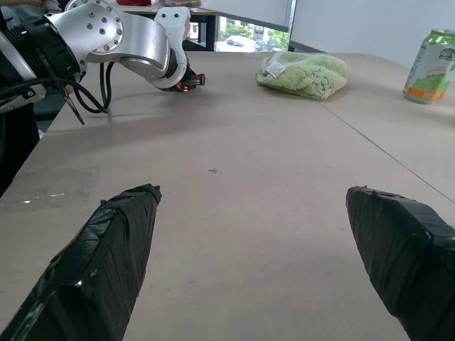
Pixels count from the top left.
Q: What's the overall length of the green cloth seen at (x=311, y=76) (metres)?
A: It measures roughly 0.149 metres.
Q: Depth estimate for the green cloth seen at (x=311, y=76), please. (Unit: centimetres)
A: I'd say 44.3 centimetres.
